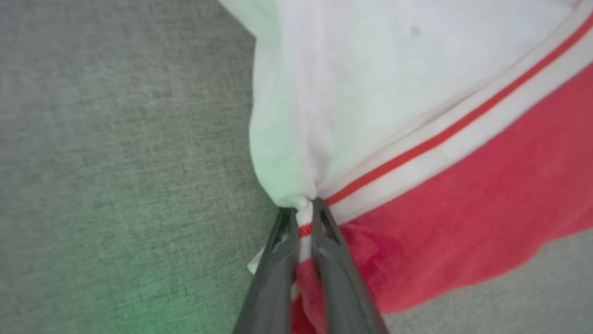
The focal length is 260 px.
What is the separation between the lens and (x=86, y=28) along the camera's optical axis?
8.9 cm

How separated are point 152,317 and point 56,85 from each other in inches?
3.70

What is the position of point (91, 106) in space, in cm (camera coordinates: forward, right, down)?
(9.2, -7.3, -2.2)

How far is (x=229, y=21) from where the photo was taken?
0.306 feet

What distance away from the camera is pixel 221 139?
98mm

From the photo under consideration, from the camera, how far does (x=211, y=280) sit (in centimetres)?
10.5

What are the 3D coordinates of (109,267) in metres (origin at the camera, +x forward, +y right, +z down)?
(0.100, -0.072, 0.039)

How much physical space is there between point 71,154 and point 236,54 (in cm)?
6.9

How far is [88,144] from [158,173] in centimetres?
2.6

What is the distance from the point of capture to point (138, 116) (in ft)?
0.31

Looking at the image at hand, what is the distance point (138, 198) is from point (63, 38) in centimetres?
6.1

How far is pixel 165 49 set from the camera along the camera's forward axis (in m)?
0.09

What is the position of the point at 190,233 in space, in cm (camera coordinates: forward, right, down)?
(10.2, -4.1, 2.6)

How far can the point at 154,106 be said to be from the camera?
0.310 ft

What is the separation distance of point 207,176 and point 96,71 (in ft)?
0.17

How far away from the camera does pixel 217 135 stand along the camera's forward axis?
0.10m

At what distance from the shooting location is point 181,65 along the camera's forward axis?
9.4 centimetres

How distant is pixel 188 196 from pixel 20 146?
0.191 feet
